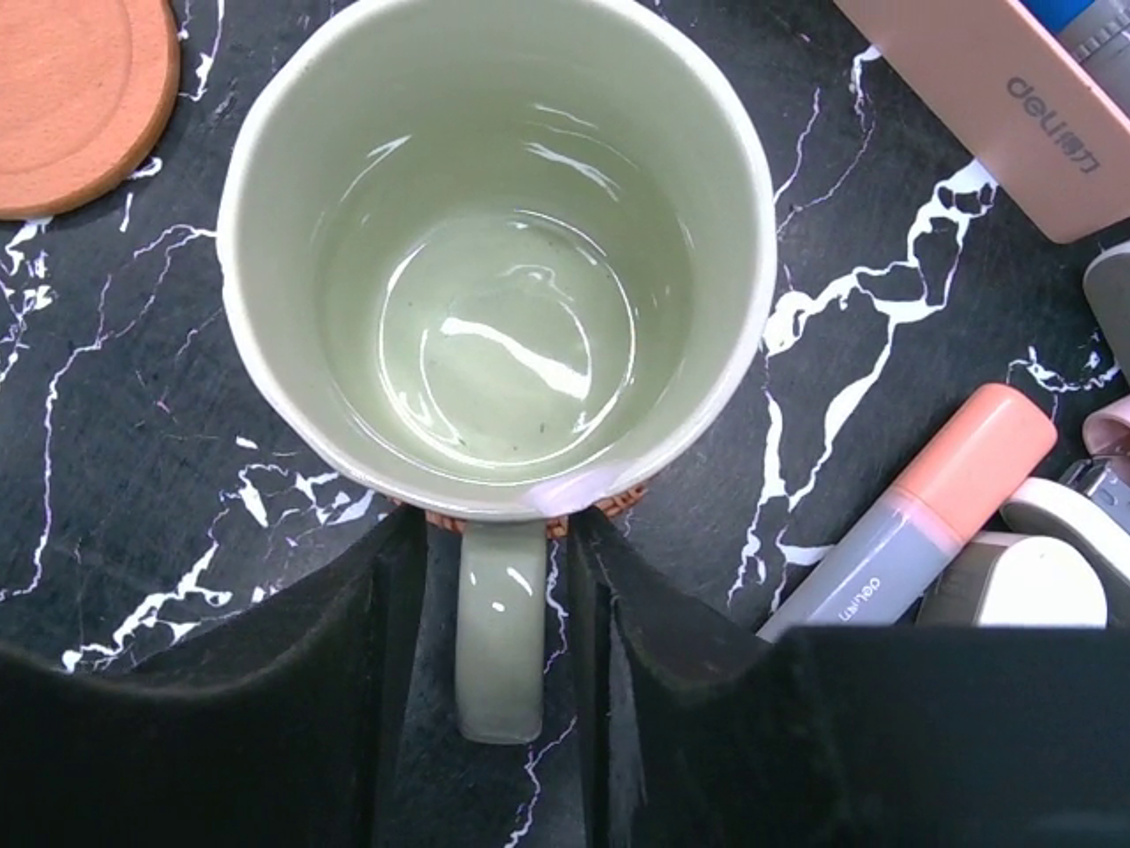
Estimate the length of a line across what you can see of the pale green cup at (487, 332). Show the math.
True size ~ 8.0 cm
Edge pixels: (227, 183), (686, 447)
Apparent size = sqrt((686 - 227)**2 + (447 - 183)**2) = 530 px
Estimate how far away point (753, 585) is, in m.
0.209
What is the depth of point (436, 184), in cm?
15.5
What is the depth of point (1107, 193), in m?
0.193
